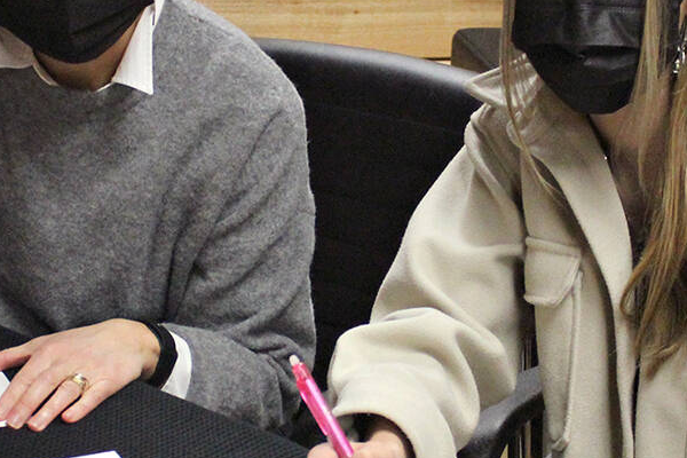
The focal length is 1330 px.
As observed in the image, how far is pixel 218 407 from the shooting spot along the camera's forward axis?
1.56 metres

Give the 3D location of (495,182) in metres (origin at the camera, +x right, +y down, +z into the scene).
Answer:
(0.16, -0.05, 1.43)

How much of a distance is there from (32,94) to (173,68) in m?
0.18

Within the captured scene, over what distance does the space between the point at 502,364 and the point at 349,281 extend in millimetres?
588

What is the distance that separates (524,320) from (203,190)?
0.46 meters

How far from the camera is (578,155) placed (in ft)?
4.51

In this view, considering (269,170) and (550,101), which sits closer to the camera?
(550,101)

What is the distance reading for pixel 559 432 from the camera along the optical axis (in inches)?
55.4

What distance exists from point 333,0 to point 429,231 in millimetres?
2189

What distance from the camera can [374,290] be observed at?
77.2 inches

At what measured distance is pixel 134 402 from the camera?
4.46 feet

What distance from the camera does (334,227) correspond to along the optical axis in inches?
78.9

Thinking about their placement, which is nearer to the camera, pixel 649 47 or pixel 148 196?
pixel 649 47

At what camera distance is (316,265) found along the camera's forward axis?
2.04 metres

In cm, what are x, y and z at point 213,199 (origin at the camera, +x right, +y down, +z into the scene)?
(-17, -4, 169)

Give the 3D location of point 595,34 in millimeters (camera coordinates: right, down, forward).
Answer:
(243, -187, 1283)

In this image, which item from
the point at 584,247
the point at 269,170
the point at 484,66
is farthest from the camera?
the point at 484,66

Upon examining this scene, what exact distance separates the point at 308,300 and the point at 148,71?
1.18 feet

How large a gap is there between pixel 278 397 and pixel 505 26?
0.56 metres

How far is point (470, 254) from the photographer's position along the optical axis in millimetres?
1425

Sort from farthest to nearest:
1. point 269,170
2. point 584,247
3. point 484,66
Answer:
point 484,66 → point 269,170 → point 584,247

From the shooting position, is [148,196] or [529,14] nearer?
[529,14]

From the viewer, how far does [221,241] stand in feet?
5.56
